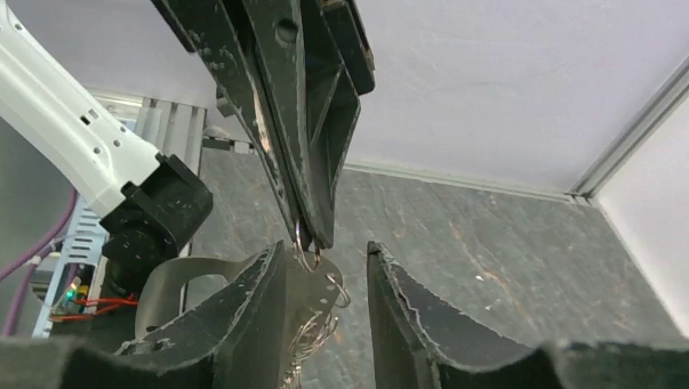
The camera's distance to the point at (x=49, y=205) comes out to 53.5 cm.
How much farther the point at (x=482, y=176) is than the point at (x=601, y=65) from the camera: 12.8 cm.
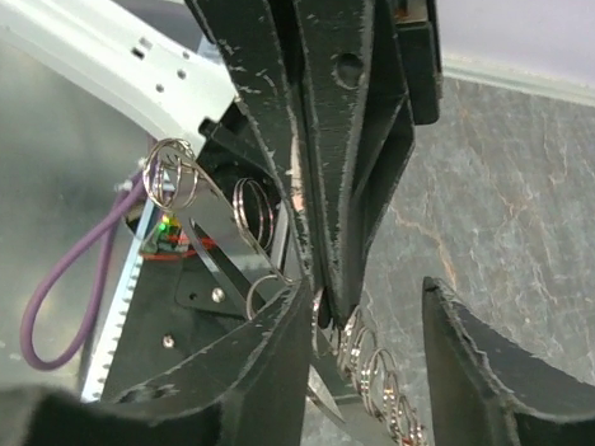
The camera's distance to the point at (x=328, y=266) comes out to 16.6 cm.
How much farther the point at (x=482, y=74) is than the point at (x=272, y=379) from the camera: 56.5 cm.
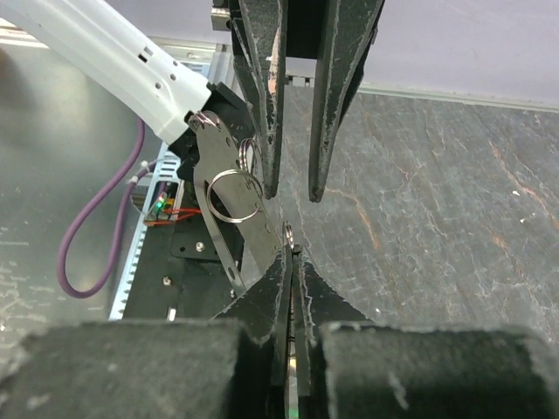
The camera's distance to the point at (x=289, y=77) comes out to 66.6 cm.
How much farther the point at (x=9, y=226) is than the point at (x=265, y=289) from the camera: 35.7 cm.
